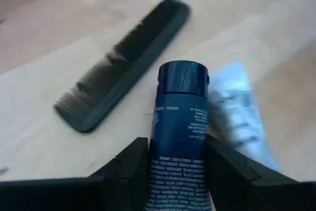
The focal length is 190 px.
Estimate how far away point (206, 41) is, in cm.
14.7
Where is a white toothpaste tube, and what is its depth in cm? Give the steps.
Location: (237, 111)
Opposite edges: (213, 130), (259, 115)
Size in pixels = sqrt((259 - 213)^2 + (130 - 115)^2) = 48 px
Actual size: about 2.6 cm
Depth = focal length * actual size / size in pixels = 190 * 2.6 / 48 = 10.3 cm
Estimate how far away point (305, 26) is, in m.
0.166
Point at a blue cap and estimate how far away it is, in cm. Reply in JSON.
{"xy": [183, 79], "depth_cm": 9.6}
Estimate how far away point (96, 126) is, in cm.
11.4
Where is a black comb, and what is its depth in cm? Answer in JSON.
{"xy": [126, 64], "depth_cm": 12.8}
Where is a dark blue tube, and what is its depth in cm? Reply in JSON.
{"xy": [179, 135], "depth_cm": 8.9}
